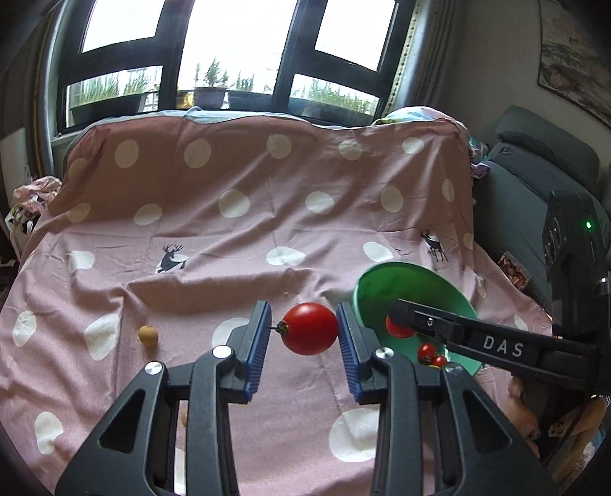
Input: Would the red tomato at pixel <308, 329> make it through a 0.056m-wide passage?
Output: yes
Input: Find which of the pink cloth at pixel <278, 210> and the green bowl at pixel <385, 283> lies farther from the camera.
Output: The more distant is the pink cloth.
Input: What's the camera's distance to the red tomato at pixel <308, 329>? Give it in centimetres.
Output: About 10.4cm.
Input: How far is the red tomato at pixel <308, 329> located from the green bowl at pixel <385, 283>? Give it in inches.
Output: Somewhere around 10.6in.
